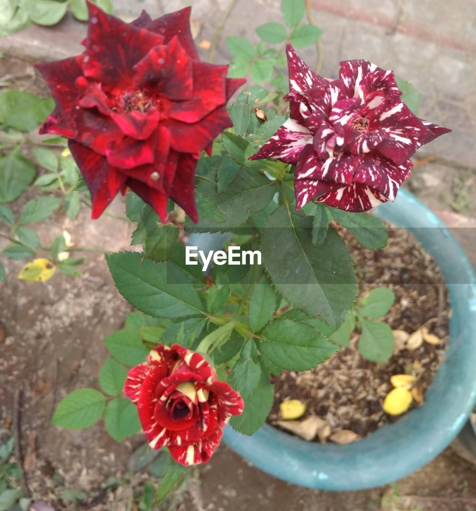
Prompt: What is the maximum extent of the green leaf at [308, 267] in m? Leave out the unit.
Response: 0.069

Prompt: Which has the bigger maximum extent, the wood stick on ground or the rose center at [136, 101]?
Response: wood stick on ground

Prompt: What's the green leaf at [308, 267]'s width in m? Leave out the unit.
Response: 0.044

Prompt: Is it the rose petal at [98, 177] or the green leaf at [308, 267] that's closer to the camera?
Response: rose petal

